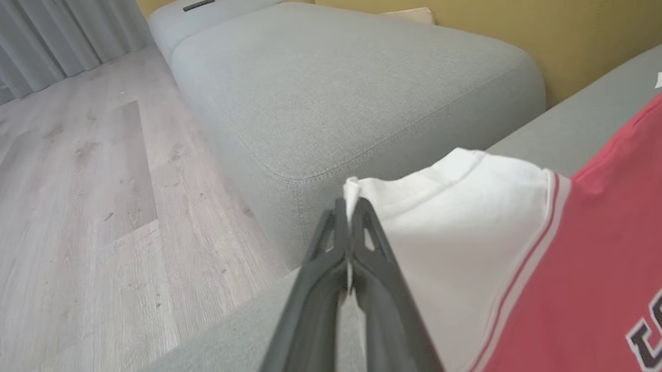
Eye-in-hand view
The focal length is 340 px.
> Tell me the distance from the viewpoint to the spot at 119,268. A rough figure will do.
Around 92 centimetres
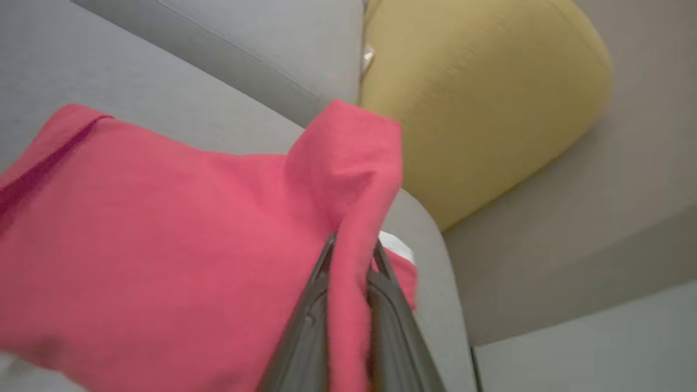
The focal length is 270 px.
> Tell me the distance from the viewpoint to the spot at 317,100. A rough figure will do.
Around 51 centimetres
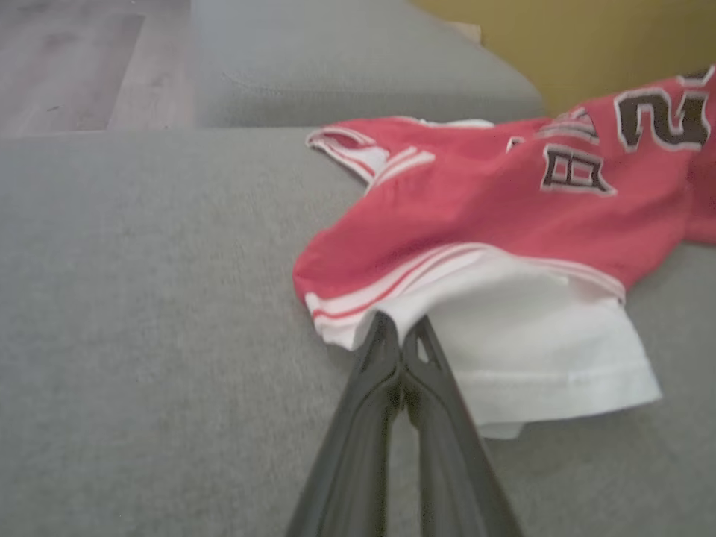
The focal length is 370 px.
> Tell me the distance from the viewpoint to the spot at 455,415. A rough figure will do.
Around 7 centimetres
